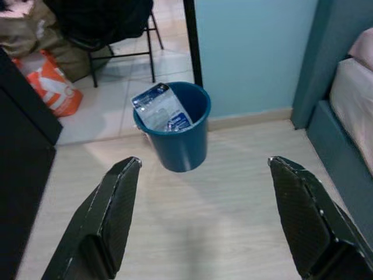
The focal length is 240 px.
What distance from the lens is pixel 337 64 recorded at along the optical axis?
80.0 centimetres

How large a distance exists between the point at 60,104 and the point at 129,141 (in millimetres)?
453

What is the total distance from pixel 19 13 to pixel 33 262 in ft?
3.762

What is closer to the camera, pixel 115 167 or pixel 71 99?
pixel 115 167

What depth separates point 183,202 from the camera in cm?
90.3

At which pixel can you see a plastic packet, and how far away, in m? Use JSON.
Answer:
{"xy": [162, 108], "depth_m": 0.911}

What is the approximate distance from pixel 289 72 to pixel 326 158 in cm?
35.5

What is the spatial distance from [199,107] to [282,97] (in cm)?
37.1

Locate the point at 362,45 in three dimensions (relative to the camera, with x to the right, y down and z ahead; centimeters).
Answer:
(50.6, -27.8, 70.2)

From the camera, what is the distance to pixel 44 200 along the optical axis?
3.214 ft

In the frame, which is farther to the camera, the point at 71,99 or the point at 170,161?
the point at 71,99

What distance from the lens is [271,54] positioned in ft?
2.835

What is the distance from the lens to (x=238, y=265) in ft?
2.444

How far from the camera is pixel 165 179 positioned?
3.205 ft

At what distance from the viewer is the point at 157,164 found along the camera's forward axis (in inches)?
40.66

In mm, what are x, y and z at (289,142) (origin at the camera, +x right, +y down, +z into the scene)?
(425, 8, 1019)

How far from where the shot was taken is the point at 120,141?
1154 mm
